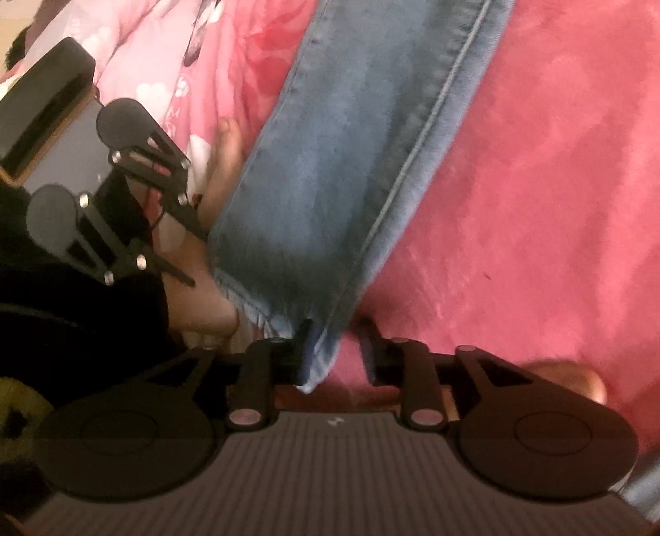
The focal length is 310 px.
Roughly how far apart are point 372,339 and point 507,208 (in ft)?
0.231

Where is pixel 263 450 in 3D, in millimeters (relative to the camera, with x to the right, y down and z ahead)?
(-14, 35, 48)

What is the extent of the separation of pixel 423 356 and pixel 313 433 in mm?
45

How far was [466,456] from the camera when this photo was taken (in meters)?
0.045

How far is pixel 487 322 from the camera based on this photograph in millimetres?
111

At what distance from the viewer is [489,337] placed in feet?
0.363

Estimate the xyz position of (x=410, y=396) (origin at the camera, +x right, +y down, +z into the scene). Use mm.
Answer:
(17, 31, 66)

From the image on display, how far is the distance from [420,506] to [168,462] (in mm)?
44

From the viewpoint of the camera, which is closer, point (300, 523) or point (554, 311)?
point (300, 523)

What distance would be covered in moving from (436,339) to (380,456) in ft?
0.278

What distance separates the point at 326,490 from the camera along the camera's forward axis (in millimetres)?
40

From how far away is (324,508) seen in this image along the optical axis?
0.118 feet

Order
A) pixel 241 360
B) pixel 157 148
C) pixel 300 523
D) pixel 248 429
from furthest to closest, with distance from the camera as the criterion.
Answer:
1. pixel 157 148
2. pixel 241 360
3. pixel 248 429
4. pixel 300 523

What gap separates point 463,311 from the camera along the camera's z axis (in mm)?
117

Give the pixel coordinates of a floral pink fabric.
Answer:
[165,62]

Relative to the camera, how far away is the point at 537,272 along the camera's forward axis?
0.098 metres

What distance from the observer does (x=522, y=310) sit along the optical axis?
10.2cm

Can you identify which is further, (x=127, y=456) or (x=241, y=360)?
(x=241, y=360)
